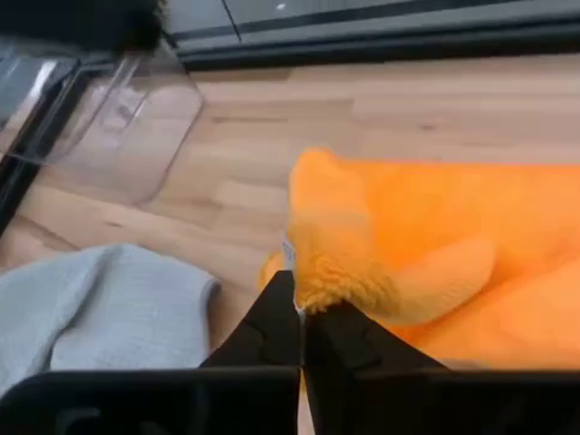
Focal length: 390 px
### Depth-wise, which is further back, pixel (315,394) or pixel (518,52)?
pixel (518,52)

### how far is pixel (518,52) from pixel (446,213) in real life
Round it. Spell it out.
fifteen centimetres

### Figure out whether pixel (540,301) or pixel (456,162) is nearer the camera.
pixel (540,301)

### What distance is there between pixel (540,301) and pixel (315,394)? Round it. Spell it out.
eighteen centimetres

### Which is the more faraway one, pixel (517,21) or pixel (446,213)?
pixel (517,21)

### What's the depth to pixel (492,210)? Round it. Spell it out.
twenty-five centimetres

